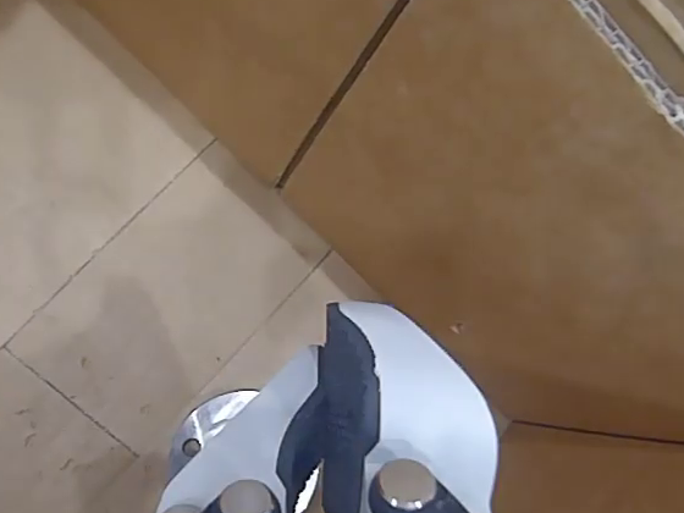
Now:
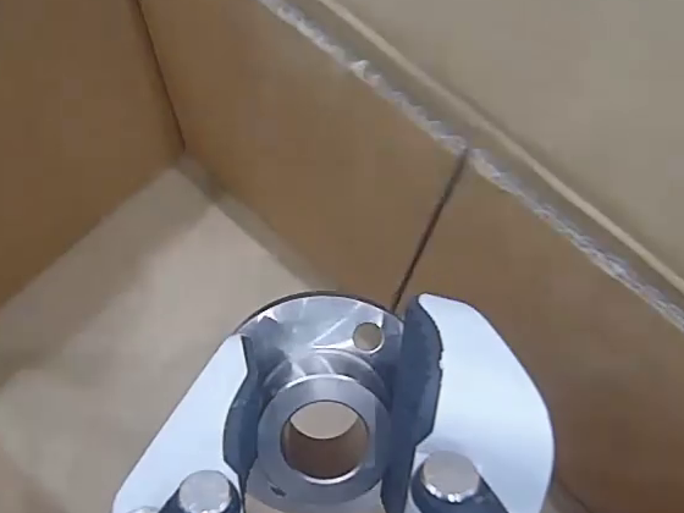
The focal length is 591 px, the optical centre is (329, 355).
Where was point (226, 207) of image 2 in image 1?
[50, 2]
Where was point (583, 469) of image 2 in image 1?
[512, 369]
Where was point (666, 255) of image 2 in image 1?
out of view
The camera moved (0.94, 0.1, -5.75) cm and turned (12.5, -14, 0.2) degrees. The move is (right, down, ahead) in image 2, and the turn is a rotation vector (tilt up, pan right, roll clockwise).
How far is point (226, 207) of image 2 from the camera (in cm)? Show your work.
Match in image 1: (50, 2)
Lens distortion: too large to triangulate
Depth by eye ≈ 30.9 cm
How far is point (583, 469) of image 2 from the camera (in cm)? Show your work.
Match in image 1: (512, 369)
Lens distortion: small
Without the rotation = (512, 369) rotated by (-12.5, 14, -0.2) degrees = (697, 510)
Shift in x = 697 − 583 = 114 px
Pixels from centre = 697 − 329 = 368 px
Depth = (focal length × move right − pixels from centre × move ahead) / shift = (591 × 0.94 − 368 × (-5.75)) / 114 = (555.54 − (-2116)) / 114 = 2671.54 / 114 = 23.4 cm
